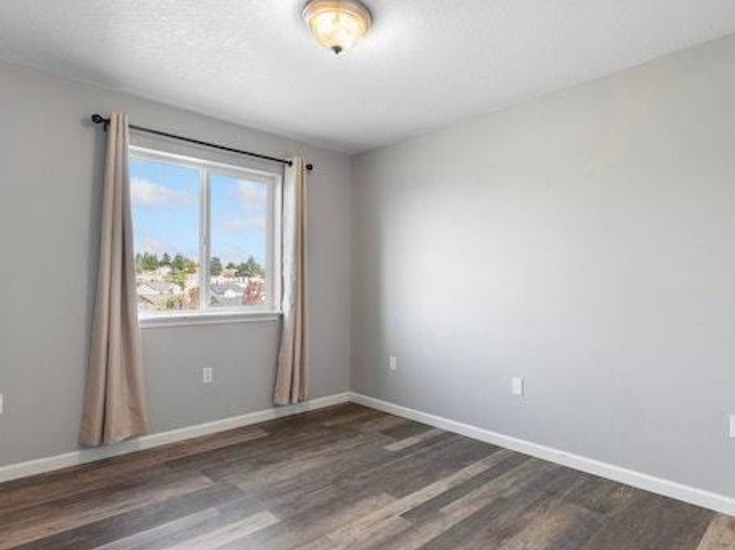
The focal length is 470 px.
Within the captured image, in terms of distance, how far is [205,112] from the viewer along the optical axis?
3.54 meters

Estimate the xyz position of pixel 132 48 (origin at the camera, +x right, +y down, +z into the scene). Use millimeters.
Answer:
(-1260, -1215, 2598)

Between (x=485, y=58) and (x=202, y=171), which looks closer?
(x=485, y=58)

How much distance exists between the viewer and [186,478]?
2743 millimetres

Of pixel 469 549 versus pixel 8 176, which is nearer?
pixel 469 549

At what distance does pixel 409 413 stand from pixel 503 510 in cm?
163

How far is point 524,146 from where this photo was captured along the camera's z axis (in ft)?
10.4

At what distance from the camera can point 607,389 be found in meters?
2.71

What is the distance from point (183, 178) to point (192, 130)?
361mm

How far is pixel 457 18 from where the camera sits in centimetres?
224

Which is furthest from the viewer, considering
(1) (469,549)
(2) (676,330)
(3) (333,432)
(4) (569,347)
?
(3) (333,432)

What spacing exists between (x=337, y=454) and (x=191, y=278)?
1.71 metres

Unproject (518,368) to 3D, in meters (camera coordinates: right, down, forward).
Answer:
(1.05, 0.65, 3.17)

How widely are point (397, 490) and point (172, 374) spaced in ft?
6.04

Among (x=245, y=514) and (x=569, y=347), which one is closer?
(x=245, y=514)

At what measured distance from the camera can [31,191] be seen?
2.85m

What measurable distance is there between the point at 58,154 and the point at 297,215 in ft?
5.47

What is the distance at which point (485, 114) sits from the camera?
3420 mm

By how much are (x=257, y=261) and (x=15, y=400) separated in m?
1.85

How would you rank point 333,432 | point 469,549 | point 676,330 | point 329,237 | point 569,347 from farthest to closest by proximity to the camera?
point 329,237
point 333,432
point 569,347
point 676,330
point 469,549

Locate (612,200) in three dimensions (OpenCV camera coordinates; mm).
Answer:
(1455, -438, 2717)

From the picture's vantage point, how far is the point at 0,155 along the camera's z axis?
2762mm

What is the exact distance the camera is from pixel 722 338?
2275 mm
